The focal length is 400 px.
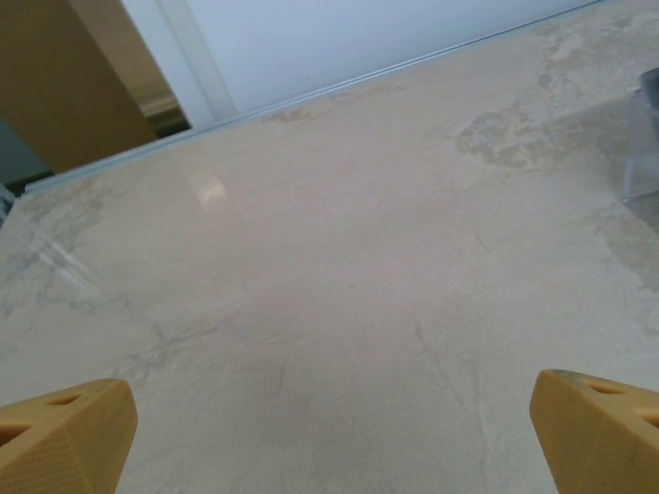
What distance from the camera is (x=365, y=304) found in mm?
250

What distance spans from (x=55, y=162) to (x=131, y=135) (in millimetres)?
375

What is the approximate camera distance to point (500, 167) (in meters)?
0.296

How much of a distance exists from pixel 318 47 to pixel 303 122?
149 mm

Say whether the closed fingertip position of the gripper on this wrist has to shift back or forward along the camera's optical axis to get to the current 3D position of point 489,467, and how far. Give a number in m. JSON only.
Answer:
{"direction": "forward", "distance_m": 0.085}

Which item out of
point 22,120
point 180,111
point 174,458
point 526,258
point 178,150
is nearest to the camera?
point 174,458

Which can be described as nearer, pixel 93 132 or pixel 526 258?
pixel 526 258

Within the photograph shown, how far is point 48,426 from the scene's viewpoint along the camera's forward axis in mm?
69

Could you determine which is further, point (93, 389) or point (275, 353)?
point (275, 353)

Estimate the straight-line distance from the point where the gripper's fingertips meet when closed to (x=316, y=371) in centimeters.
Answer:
14.0

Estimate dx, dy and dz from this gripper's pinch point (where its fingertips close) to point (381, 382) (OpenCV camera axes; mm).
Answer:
(29, 40, 122)

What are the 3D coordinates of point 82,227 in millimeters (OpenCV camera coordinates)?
(-232, -16, 381)

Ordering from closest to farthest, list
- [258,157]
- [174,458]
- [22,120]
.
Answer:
[174,458], [258,157], [22,120]

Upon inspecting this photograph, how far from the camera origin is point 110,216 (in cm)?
38.2

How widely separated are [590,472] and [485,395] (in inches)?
5.16

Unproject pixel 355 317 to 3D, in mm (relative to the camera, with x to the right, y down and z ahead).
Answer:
(19, 45, 245)

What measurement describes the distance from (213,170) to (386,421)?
28.3 centimetres

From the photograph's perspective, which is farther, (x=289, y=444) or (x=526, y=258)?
(x=526, y=258)

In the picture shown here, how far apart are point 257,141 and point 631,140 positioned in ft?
0.995

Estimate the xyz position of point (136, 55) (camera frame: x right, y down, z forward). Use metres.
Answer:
(-0.220, -0.221, 0.463)

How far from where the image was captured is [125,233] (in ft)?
1.178

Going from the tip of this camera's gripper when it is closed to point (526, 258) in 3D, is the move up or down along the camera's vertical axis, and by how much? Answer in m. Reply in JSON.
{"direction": "up", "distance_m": 0.026}

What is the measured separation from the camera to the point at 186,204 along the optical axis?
364mm

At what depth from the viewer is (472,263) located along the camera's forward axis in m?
0.249

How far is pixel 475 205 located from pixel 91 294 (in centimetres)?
30.1

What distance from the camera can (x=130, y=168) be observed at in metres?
0.433

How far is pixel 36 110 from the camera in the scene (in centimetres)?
171.0
